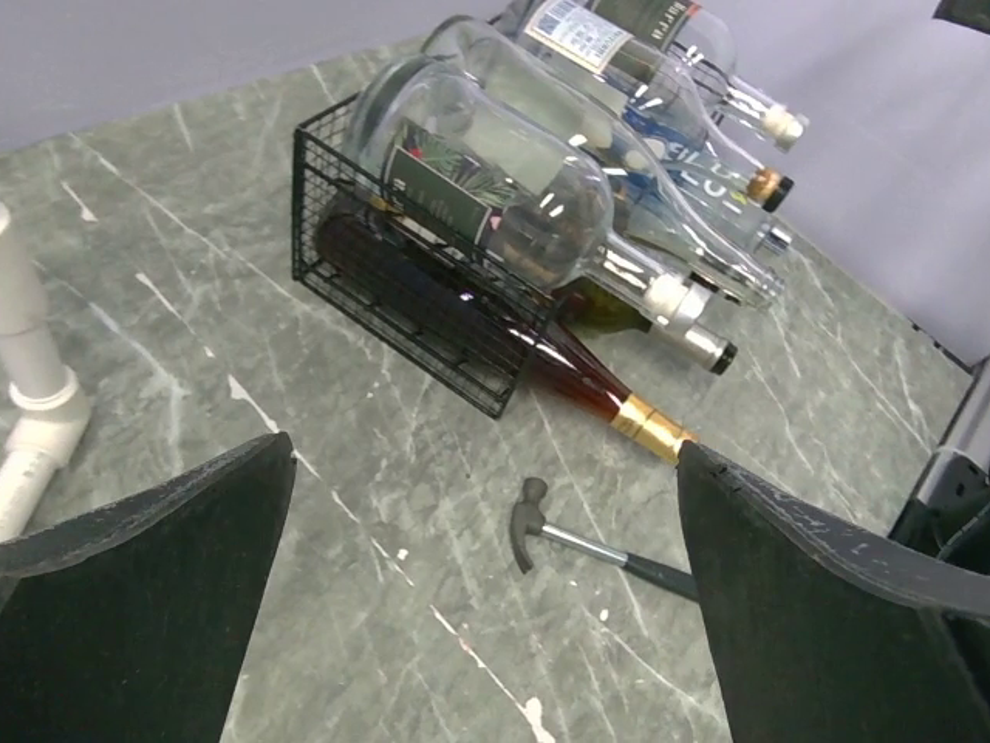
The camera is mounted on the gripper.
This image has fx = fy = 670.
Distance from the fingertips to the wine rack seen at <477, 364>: 0.365 m.
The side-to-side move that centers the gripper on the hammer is 0.104 m right.
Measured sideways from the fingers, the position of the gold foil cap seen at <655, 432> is 0.110 m right.
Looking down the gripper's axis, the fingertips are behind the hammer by 0.110 m.
